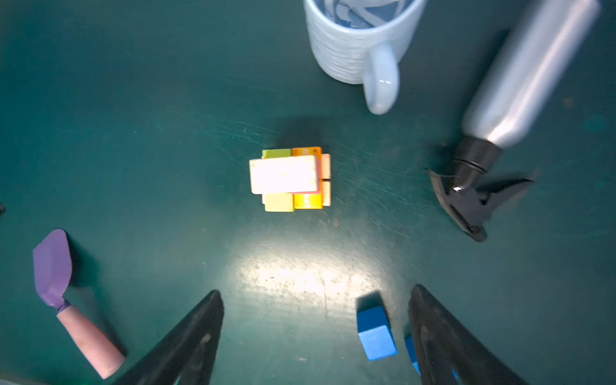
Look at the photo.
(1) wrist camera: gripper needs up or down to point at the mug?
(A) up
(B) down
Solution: (A) up
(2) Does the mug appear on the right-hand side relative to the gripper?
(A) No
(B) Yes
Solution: (B) Yes
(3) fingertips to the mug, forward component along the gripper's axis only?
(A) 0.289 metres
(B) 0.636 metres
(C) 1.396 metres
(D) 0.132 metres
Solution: (D) 0.132 metres
